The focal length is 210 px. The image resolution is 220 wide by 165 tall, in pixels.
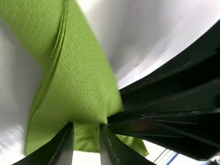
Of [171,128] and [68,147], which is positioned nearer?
[68,147]

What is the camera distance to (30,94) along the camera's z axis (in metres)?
0.12

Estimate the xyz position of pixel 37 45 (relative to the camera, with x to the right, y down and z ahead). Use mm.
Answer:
(-37, -18, 106)

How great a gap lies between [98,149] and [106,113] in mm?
47

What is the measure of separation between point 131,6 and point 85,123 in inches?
3.39

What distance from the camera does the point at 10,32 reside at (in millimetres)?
101

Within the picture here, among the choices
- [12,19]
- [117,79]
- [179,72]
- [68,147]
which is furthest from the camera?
[117,79]

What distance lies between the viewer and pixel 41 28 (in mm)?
102

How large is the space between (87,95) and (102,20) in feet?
0.16

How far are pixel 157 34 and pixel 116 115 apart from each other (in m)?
0.08

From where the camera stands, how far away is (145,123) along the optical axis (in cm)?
14.8

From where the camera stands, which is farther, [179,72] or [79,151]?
[79,151]

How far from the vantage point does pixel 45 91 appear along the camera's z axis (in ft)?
0.39

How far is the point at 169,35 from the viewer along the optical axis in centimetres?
20.6

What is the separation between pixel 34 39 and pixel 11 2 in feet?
0.06

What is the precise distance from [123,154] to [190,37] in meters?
0.18

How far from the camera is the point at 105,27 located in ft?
0.47

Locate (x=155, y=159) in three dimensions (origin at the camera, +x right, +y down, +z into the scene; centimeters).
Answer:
(7.6, 12.9, 35.4)

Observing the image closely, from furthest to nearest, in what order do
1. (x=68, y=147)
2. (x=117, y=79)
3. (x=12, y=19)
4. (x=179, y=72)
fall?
(x=117, y=79) > (x=179, y=72) > (x=68, y=147) > (x=12, y=19)

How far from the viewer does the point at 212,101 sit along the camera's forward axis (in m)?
0.12

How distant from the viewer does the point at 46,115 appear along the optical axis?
0.13m

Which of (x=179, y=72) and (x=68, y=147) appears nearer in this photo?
(x=68, y=147)

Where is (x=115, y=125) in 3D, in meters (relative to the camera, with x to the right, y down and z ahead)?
(0.004, 0.031, 0.154)
